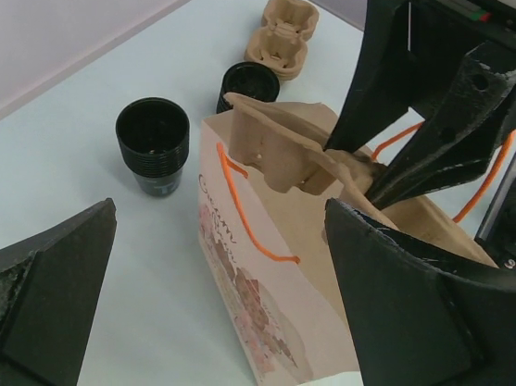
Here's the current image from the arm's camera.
| the black cup at pixel (152, 141) width (real) (centimeters) | 8.2 |
| viewer distance to the black cup at pixel (152, 141) (centimeters) | 50.5 |
| the paper bag at pixel (247, 292) depth estimate (centimeters) | 34.9 |
